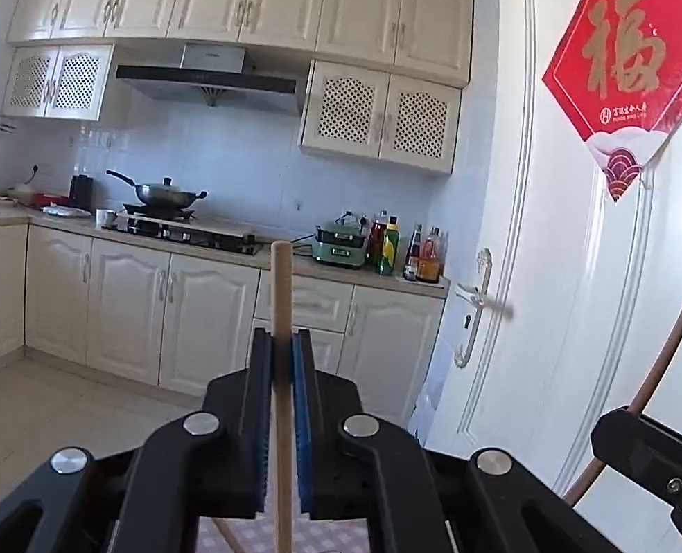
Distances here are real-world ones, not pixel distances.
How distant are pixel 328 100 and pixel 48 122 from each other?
177.5cm

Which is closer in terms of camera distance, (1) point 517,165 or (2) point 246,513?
(2) point 246,513

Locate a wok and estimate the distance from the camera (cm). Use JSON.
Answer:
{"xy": [165, 193], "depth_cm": 191.5}

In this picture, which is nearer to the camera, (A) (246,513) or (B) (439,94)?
(A) (246,513)

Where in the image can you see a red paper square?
(640, 65)

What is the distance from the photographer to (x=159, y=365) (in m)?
1.842

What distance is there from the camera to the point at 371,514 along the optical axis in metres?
0.070

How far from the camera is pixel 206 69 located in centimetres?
178.8

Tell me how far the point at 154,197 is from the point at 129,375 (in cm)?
88.2

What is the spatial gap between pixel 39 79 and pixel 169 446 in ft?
8.676

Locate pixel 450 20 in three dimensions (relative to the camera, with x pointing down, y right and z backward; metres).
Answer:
(-1.220, 0.574, -1.771)

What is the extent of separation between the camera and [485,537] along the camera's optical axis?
0.060 metres

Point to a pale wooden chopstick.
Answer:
(283, 432)

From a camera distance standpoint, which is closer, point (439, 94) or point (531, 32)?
point (531, 32)

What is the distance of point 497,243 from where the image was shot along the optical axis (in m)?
0.803

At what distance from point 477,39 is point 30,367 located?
107.76 inches

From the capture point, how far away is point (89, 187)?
2.124 m

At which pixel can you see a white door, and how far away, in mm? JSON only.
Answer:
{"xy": [626, 238], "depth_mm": 476}

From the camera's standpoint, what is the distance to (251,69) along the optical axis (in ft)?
6.413

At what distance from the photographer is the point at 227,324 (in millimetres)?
1812

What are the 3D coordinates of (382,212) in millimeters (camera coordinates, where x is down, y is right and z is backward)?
(-333, 218, -2214)
